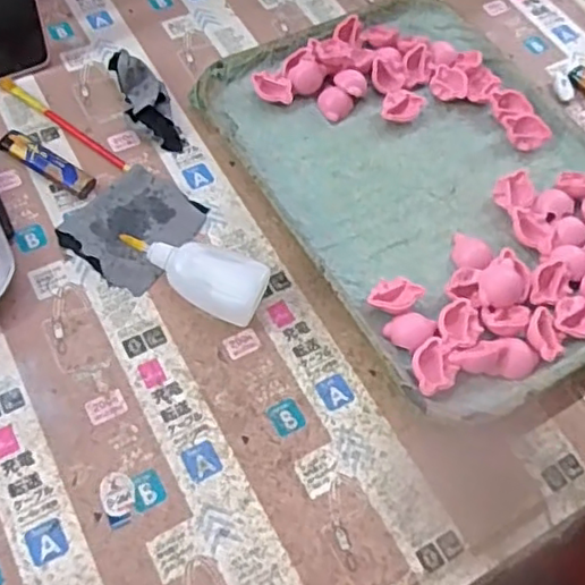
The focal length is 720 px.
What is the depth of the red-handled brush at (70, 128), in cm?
56.5
